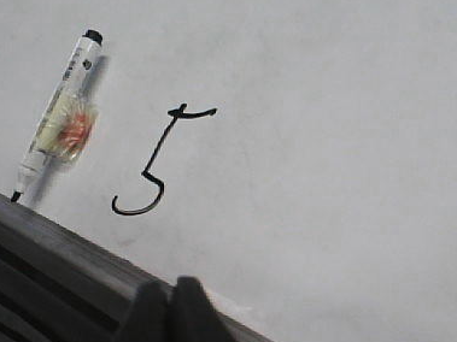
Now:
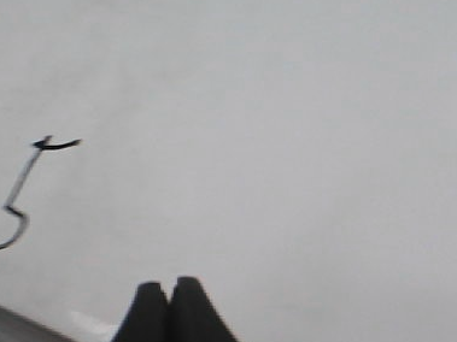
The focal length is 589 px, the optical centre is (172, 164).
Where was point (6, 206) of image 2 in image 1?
[144, 172]
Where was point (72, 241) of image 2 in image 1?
[211, 209]
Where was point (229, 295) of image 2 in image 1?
[380, 274]
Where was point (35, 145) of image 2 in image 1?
[170, 113]
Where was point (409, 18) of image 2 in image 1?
out of view
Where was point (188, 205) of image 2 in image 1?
[334, 178]
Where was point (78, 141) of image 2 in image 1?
[214, 110]
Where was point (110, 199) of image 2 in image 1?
[249, 169]
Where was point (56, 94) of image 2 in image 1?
[191, 61]
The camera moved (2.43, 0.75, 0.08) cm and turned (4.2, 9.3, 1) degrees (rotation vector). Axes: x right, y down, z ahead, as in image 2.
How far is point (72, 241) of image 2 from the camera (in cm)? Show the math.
In image 1: (211, 209)
Lens distortion: small
With the camera's turn undone = (211, 209) rotated by (-4.2, -9.3, -1) degrees = (116, 253)
Shift in x = 116 - 72 = 44 px
Pixels from centre = 116 - 172 = -56 px
Depth = (focal length * move right - pixels from centre * move ahead) / shift = (589 * 2.43 - (-56) * 0.08) / 44 = (1431.27 - (-4.48)) / 44 = 1435.75 / 44 = 32.6 cm
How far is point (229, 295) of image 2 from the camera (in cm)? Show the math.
In image 1: (380, 274)
Lens distortion: small
With the camera's turn undone = (380, 274) rotated by (-4.2, -9.3, -1) degrees = (282, 311)
Shift in x = 282 - 229 = 53 px
Pixels from centre = 282 - 172 = 110 px
Depth = (focal length * move right - pixels from centre * move ahead) / shift = (589 * 2.43 - 110 * 0.08) / 53 = (1431.27 - 8.8) / 53 = 1422.47 / 53 = 26.8 cm
